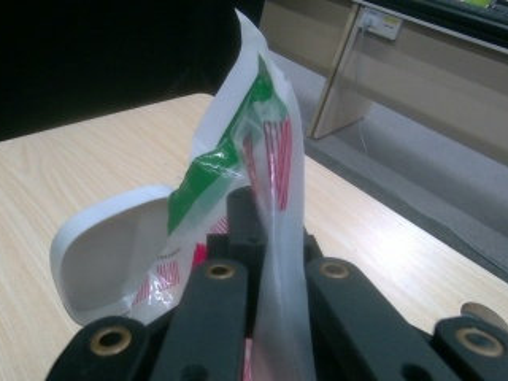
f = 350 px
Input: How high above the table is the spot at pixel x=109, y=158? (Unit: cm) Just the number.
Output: 0.0
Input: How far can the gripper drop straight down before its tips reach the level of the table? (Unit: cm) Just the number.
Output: 21.3
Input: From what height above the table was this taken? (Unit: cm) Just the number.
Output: 29.0
